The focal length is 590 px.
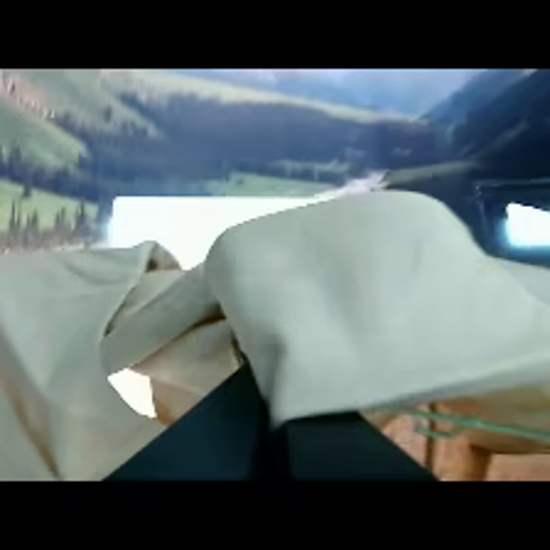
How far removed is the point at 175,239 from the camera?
48.5cm

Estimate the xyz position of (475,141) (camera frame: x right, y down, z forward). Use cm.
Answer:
(23.6, -15.5, 63.6)

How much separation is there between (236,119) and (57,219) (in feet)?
0.614

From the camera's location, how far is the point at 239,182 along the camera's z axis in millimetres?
518

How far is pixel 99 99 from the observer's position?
0.492 metres

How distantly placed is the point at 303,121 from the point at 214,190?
4.83 inches

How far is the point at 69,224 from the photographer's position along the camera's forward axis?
0.456 metres

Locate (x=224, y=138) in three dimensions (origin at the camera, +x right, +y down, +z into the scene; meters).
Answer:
(-0.028, -0.130, 0.525)

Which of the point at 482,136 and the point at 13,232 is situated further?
the point at 482,136

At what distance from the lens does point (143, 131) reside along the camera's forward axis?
19.47 inches

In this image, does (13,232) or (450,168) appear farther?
(450,168)

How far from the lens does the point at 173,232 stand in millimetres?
486

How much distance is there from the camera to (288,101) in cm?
56.1

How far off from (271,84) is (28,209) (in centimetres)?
25.3

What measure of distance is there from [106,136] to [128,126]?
0.021 m

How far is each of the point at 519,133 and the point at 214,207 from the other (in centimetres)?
37.6

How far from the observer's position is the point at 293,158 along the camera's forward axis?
549mm

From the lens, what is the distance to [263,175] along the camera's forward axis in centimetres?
53.0

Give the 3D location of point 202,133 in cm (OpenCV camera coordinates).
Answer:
(-4.7, -13.2, 51.7)

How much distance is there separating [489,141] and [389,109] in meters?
0.126
